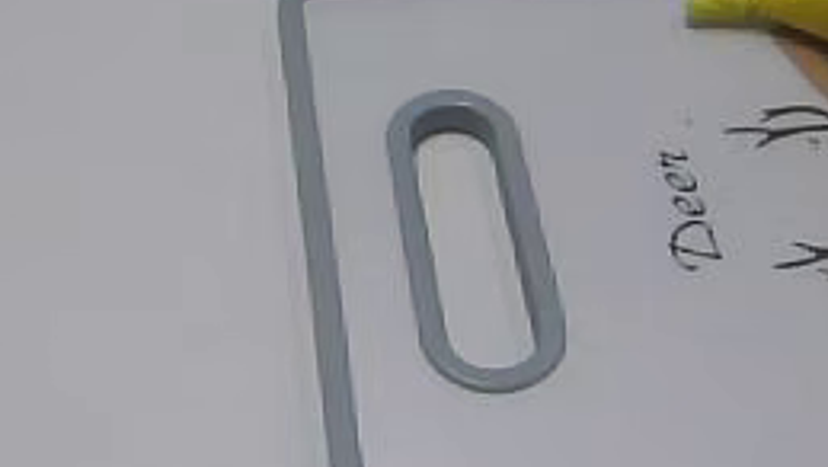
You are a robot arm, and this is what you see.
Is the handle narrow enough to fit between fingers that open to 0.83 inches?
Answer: no
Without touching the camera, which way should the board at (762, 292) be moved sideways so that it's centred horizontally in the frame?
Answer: left
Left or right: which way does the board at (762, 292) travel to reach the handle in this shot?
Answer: left
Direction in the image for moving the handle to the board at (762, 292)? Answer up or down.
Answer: down
